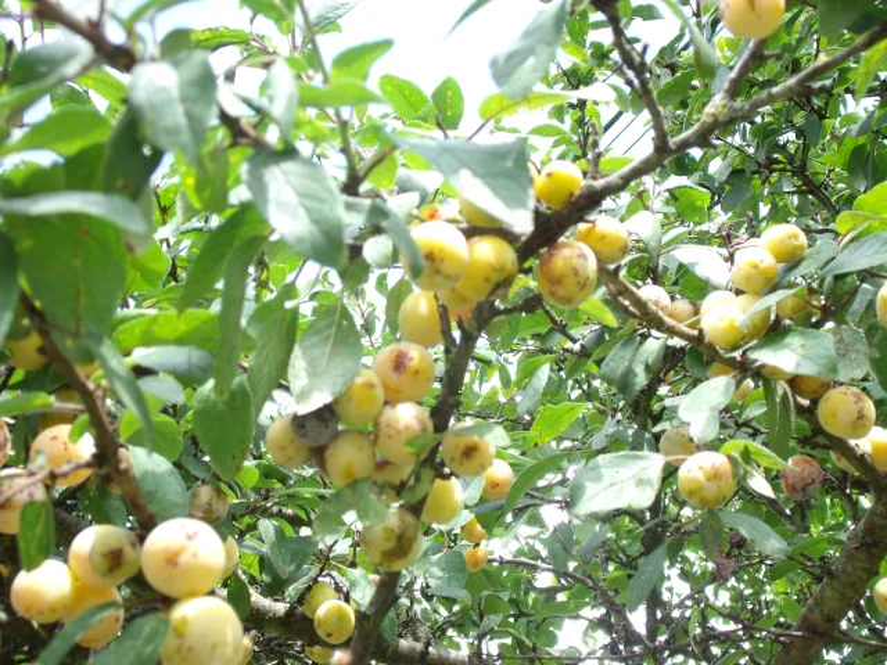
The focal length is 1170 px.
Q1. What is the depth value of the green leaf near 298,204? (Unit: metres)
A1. 0.34 metres

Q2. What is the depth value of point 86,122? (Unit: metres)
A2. 0.34 metres

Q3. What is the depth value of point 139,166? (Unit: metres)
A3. 0.34 metres

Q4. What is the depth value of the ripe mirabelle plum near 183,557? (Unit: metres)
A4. 0.37 metres

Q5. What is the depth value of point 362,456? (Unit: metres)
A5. 0.42 metres

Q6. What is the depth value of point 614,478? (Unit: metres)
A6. 0.46 metres

